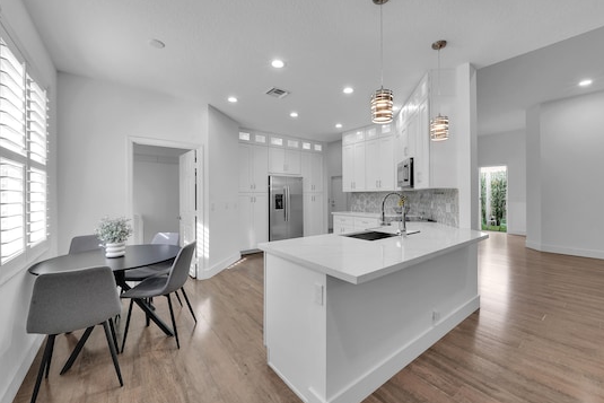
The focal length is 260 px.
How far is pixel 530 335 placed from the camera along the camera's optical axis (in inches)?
88.5

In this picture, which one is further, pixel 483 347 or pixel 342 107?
pixel 342 107

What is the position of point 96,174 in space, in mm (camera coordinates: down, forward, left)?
(-354, 3486, 2554)

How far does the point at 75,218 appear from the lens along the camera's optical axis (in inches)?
133

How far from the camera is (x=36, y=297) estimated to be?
5.88ft

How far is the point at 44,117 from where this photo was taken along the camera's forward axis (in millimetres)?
2712

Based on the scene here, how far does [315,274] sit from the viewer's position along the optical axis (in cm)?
156

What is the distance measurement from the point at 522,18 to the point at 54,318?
4106 millimetres

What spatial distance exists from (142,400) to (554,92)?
678 centimetres

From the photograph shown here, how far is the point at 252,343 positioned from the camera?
237cm

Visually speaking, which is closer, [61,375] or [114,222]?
[61,375]

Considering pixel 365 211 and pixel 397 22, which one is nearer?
pixel 397 22

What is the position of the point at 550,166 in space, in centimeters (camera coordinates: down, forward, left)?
(-71, 487, -497)

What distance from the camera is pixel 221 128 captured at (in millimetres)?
4707

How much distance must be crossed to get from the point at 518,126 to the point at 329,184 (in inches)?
209

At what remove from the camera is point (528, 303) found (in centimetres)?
287

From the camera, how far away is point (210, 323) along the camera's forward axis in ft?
9.18

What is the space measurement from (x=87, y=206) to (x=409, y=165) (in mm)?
4142

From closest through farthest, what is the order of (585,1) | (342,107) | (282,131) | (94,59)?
(585,1) < (94,59) < (342,107) < (282,131)

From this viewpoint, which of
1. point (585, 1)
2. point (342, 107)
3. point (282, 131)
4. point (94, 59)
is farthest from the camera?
point (282, 131)

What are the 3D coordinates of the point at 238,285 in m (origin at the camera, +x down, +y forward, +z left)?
(1.20, 3.95, 0.89)

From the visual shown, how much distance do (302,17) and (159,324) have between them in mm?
2978

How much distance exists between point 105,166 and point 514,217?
938 cm
